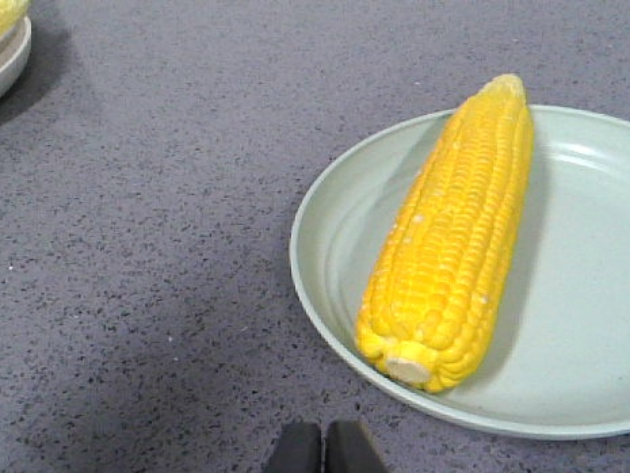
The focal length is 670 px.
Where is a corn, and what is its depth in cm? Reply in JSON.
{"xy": [426, 321], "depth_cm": 24.0}
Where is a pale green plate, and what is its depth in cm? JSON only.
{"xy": [627, 325], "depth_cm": 27.7}
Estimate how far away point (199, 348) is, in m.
0.285
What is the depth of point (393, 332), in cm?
24.4
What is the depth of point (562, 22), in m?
0.452
